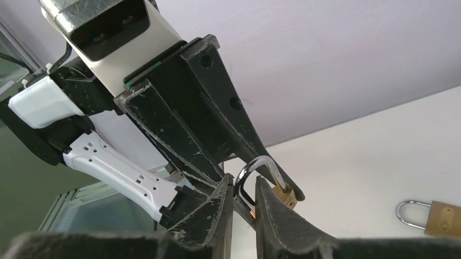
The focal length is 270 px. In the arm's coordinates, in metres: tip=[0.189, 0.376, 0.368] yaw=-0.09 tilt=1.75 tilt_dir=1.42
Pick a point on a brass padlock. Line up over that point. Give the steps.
Brass padlock: pixel (448, 215)
Spot straight below the gripper: below the picture
Offset right in the picture ~ 0.227 m
Offset up in the picture ~ 0.162 m
Picture right, in the arm's axes = (cos(yaw), sin(yaw)) = (cos(-0.09), sin(-0.09)) = (0.996, -0.090)
Picture up, in the arm's axes = (-sin(yaw), cos(yaw)) = (0.090, 0.996)
Move = offset right * picture right + offset up * picture up = 0.227 * (0.996, -0.090) + 0.162 * (0.090, 0.996) = (0.241, 0.141) m
New position = tip + move = (0.189, 0.376) + (0.241, 0.141) = (0.430, 0.517) m
Length of the move = sqrt(0.241**2 + 0.141**2) = 0.279 m
Lined up to begin with (within 0.02 m)? 0.279 >= 0.02, so no
